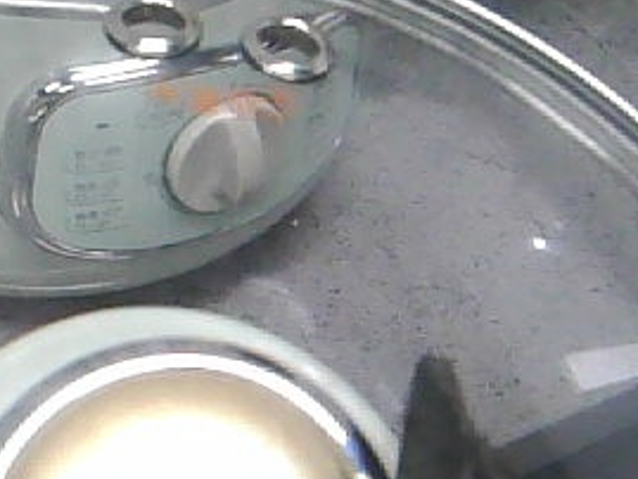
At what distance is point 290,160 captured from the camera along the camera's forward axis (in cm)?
36.0

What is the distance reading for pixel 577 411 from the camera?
0.413 m

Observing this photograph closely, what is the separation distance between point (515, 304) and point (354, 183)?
3.10 inches

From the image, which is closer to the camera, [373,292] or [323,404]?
[323,404]

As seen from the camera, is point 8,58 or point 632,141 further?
point 8,58

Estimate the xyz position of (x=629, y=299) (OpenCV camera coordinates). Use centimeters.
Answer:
(11.5, 2.3, 45.0)

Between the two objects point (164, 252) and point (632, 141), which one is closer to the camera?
point (632, 141)

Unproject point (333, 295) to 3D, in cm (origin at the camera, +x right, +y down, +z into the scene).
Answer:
(0.5, 2.0, 42.5)

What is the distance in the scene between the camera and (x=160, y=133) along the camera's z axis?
1.059 ft

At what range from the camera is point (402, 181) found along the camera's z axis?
18.54 inches

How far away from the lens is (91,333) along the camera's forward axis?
118mm

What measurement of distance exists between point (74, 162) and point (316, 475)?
22.7cm

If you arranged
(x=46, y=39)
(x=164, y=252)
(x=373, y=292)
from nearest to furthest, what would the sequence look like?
(x=46, y=39) < (x=164, y=252) < (x=373, y=292)

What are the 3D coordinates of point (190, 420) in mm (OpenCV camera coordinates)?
(-12, 17, 110)

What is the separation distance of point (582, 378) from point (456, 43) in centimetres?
23.0

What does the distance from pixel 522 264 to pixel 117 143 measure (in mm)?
191

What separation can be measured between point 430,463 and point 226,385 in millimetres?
20

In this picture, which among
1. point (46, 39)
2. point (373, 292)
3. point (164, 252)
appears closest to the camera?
point (46, 39)

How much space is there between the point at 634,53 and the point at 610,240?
0.126 metres

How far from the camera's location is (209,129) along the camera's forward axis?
0.327 m

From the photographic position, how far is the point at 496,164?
48.8 cm

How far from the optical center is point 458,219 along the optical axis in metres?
0.462

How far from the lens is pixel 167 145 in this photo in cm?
32.7
